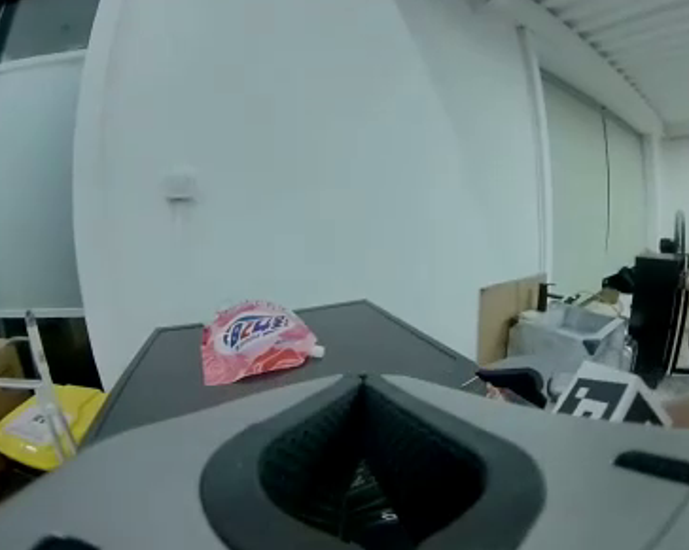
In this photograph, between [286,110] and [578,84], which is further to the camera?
[578,84]

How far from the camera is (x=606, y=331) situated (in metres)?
1.043

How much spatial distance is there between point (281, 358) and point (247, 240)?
1.970 feet

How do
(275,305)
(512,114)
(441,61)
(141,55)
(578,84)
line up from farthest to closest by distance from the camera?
1. (578,84)
2. (512,114)
3. (441,61)
4. (141,55)
5. (275,305)

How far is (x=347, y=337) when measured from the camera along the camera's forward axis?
2.004 feet

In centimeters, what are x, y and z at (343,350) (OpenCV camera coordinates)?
(-0.3, 14.8, 55.1)

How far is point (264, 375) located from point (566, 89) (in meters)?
2.984

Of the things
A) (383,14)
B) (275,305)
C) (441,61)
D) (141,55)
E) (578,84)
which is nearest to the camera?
(275,305)

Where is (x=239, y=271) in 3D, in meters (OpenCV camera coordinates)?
(-0.372, -0.010, 0.987)

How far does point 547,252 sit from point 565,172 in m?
0.886

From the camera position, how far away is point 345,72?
972mm

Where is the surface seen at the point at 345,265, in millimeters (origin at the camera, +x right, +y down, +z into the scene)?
(3, -37, 1120)

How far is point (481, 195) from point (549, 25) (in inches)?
60.86

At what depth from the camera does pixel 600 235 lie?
2.209m

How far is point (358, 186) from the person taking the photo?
1.081m

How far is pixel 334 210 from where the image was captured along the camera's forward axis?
1.064m

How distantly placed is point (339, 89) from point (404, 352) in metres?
0.994

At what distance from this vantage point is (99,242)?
2.606 feet

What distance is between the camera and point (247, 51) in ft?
2.740

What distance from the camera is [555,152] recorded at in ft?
5.724

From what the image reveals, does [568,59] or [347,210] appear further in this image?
[568,59]

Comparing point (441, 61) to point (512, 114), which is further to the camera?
point (512, 114)

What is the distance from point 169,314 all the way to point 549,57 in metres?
2.823
